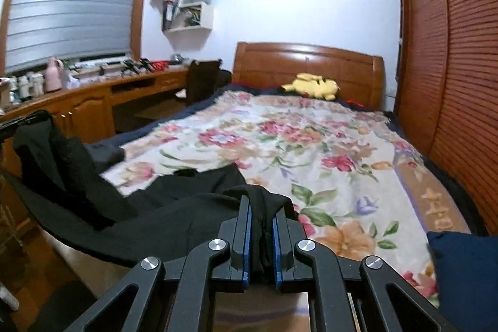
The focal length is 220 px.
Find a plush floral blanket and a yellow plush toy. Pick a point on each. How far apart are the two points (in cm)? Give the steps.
Plush floral blanket: at (364, 194), depth ~ 53.9 cm
Yellow plush toy: at (308, 85), depth ~ 174.7 cm
Difference in the image plane ~ 65.0 cm
Depth difference = 174.7 - 53.9 = 120.8 cm
Straight-line distance = sqrt(difference in the image plane**2 + depth difference**2) = sqrt(65.0**2 + 120.8**2) = 137.2 cm
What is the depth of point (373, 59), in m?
1.726
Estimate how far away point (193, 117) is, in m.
1.130
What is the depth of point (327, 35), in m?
1.813
